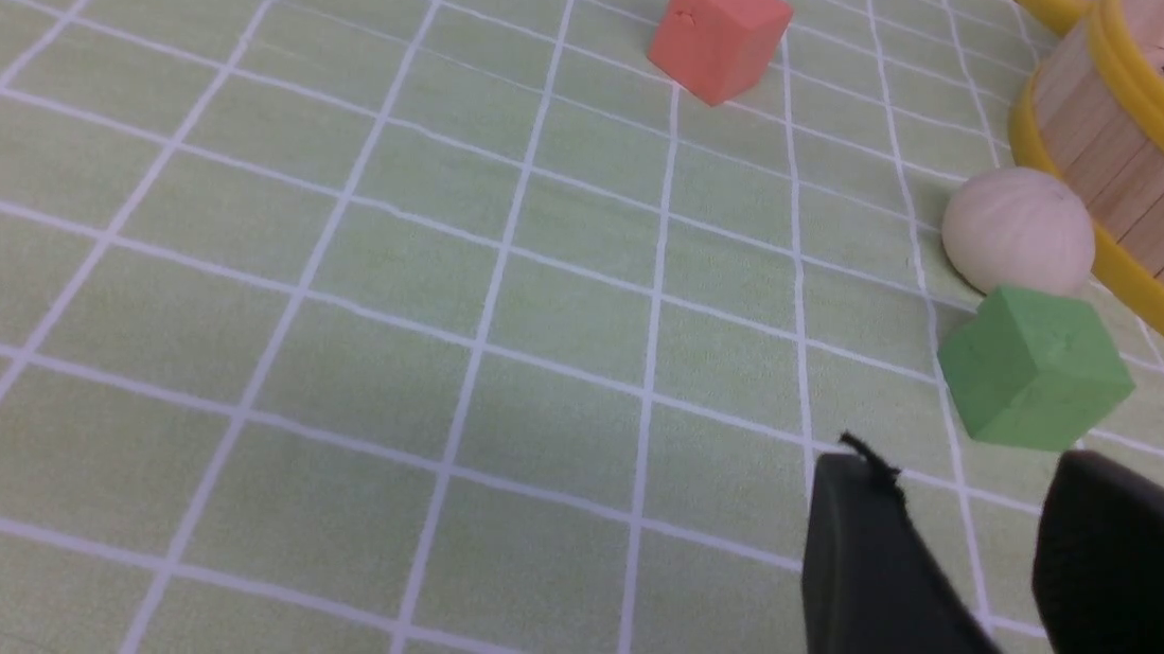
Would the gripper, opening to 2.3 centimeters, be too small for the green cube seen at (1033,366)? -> Yes
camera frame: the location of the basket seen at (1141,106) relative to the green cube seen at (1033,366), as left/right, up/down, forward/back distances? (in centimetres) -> right 7.8, up 8.8 and forward 8.4
